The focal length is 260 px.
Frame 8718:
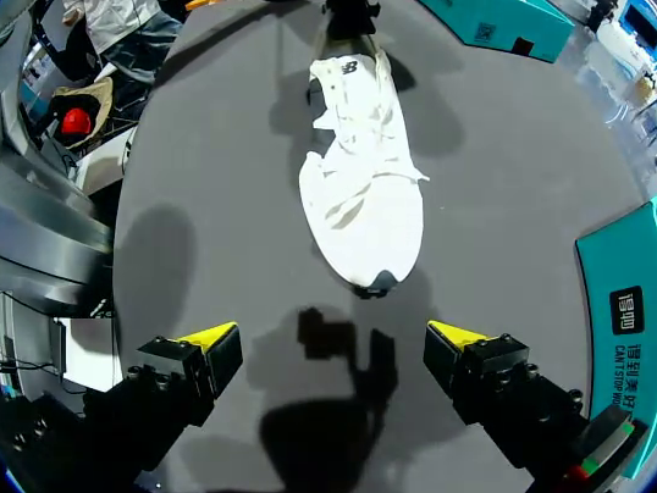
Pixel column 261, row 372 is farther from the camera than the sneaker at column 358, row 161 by 3.2 cm.
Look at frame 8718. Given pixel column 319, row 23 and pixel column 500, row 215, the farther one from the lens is pixel column 319, row 23.
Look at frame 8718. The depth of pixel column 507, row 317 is 21.6 cm.
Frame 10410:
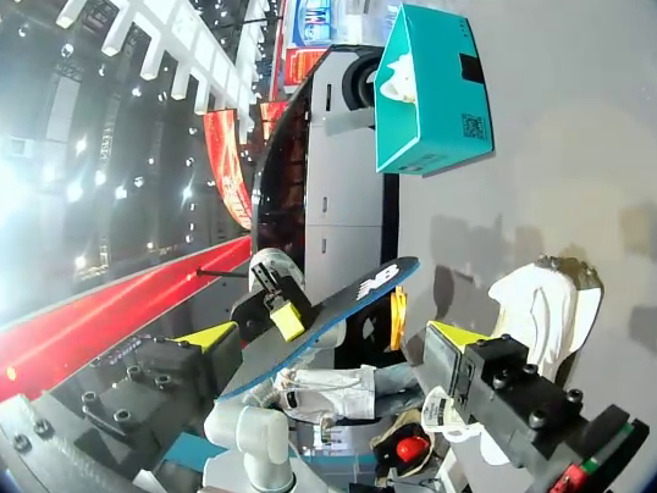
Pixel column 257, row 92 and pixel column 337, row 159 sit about 518.8 cm from each other.
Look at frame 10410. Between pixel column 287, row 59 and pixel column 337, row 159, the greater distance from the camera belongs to pixel column 287, row 59.
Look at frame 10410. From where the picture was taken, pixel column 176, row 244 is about 563.4 cm away.
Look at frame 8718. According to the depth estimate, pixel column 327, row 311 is 23.4 cm from the camera.
